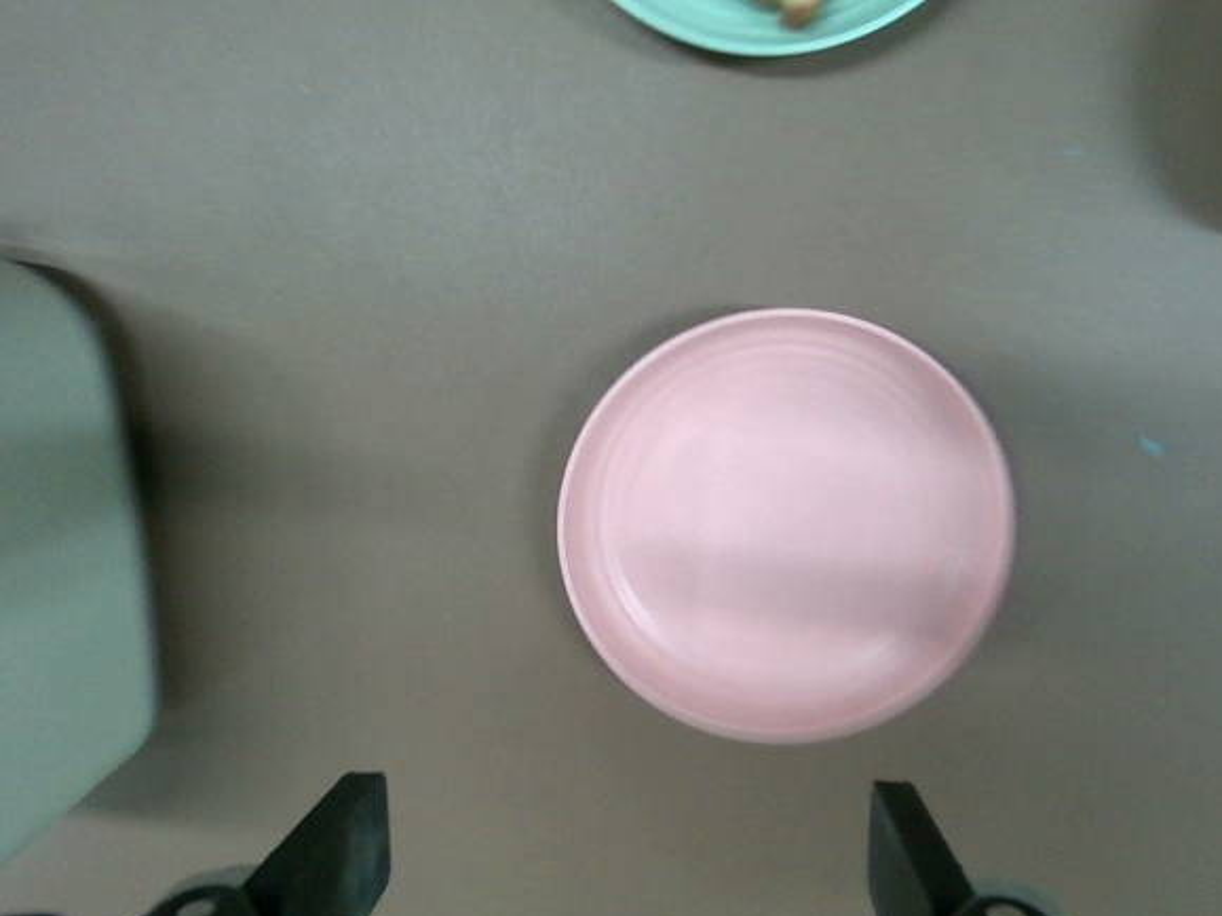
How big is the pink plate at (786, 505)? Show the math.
Real size ~ 20.4 cm
Edges: (560, 525), (1012, 525)
Size in pixels = 1012 - 560 = 452 px
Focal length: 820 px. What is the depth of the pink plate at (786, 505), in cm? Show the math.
Depth = focal length * real size / size in pixels = 820 * 20.4 / 452 = 37.0 cm
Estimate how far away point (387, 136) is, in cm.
33.9
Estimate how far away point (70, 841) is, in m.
0.445
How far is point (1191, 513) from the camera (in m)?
0.375
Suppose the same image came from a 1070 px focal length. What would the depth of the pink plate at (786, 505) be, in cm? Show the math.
Depth = focal length * real size / size in pixels = 1070 * 20.4 / 452 = 48.3 cm
